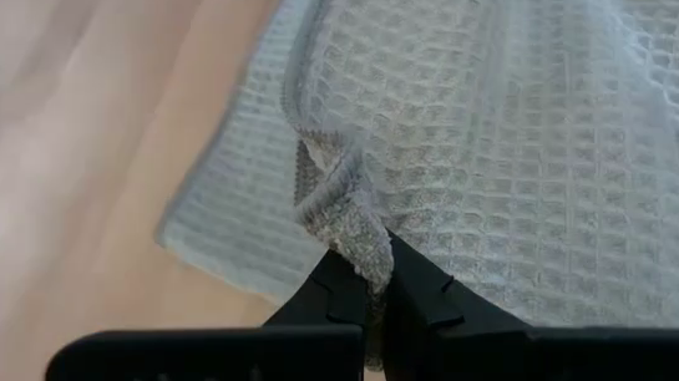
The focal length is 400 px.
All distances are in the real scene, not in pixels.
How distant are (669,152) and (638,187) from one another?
17mm

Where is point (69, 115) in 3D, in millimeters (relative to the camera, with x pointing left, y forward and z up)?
(175, 252, 49)

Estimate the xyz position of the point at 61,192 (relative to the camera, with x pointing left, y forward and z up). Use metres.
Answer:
(0.164, 0.231, -0.001)

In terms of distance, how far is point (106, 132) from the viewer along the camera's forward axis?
238 millimetres

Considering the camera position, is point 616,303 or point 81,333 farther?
point 81,333

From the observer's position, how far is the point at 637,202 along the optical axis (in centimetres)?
12.7

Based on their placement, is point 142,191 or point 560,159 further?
point 142,191

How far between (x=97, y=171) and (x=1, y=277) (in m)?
0.079

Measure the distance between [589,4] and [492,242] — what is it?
0.348 ft

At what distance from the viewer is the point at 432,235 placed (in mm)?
129

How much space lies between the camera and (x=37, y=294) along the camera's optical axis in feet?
0.689

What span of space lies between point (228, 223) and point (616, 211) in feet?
0.476

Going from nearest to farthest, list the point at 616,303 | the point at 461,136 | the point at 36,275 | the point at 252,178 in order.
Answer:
the point at 616,303 < the point at 461,136 < the point at 252,178 < the point at 36,275

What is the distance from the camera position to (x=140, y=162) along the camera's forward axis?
0.223 meters

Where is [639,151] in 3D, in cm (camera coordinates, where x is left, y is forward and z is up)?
(-9.7, 13.2, 1.3)

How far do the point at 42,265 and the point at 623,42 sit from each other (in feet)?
0.964

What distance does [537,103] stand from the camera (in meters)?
0.146

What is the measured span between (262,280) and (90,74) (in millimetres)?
201

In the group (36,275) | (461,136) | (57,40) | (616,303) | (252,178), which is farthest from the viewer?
(57,40)

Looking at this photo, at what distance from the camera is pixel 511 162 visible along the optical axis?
0.455ft

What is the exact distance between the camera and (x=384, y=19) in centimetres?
15.8

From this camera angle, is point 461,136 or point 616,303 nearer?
point 616,303

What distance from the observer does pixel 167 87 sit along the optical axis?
0.237m
